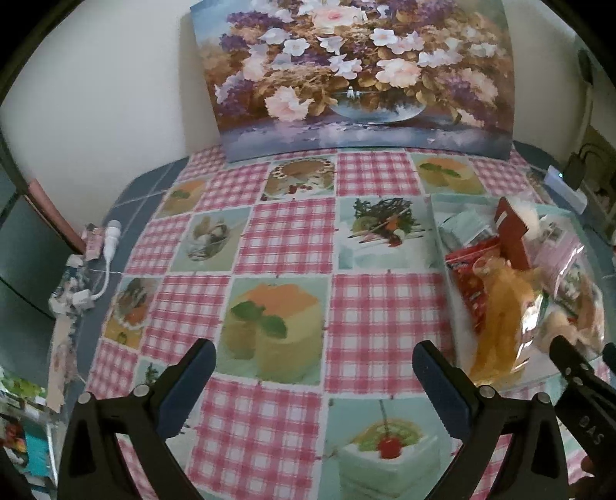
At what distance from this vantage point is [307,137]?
394 millimetres

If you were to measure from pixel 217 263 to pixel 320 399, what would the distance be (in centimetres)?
21.4

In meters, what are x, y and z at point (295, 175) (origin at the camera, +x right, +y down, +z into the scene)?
(-0.028, -0.159, 0.373)

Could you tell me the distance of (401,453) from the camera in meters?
0.147

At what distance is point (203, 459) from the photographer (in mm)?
164

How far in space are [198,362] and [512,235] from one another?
25.8cm

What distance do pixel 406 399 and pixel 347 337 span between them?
0.271 feet

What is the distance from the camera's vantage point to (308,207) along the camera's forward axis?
0.325m

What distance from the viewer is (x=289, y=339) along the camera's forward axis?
0.748ft

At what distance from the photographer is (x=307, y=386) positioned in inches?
7.87

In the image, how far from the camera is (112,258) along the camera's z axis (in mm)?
373

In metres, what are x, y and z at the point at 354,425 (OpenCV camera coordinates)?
(0.037, 0.135, 0.172)

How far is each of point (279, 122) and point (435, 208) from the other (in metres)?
0.316

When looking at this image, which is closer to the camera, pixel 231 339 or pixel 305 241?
pixel 231 339

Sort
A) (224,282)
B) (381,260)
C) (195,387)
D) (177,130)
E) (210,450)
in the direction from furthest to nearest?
(177,130) > (224,282) > (381,260) > (210,450) > (195,387)

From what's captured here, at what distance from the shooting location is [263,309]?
25.2 cm

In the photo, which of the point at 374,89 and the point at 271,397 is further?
the point at 374,89

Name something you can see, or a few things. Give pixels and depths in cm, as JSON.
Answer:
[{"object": "pink-checked cloth", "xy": [285, 239], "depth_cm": 30.0}, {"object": "table", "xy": [162, 185], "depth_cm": 48.3}]
